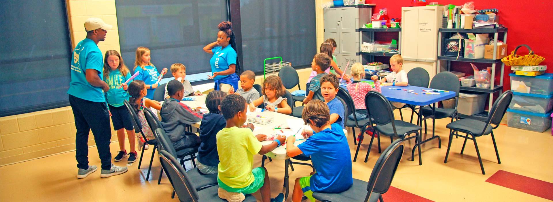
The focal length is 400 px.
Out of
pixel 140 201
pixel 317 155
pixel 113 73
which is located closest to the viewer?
pixel 317 155

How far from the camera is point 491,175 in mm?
3873

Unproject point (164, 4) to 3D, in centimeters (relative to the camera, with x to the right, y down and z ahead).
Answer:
(-157, -134, 555)

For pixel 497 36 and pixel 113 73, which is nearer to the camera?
pixel 113 73

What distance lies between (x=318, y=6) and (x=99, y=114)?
4.54 meters

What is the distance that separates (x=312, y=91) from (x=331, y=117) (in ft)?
3.02

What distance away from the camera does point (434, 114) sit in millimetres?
4688

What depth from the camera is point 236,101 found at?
261 cm

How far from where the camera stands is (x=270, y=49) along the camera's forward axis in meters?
6.84

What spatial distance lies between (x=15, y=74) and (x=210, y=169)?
3.22 metres

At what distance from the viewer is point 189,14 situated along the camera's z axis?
5805 millimetres

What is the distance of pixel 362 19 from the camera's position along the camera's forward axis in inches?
268

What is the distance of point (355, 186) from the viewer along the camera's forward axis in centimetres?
264

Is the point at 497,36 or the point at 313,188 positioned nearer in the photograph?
the point at 313,188

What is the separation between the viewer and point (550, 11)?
201 inches

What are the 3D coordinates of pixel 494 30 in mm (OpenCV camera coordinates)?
(2850, -916, 5203)

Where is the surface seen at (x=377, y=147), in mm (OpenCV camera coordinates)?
(1216, 552, 4785)

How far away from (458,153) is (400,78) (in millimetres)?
1192

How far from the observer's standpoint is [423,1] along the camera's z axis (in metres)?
6.21

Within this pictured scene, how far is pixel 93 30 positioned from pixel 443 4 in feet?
16.5

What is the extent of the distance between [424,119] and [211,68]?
291cm

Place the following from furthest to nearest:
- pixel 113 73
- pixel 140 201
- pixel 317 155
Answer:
1. pixel 113 73
2. pixel 140 201
3. pixel 317 155

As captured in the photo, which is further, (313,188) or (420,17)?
(420,17)
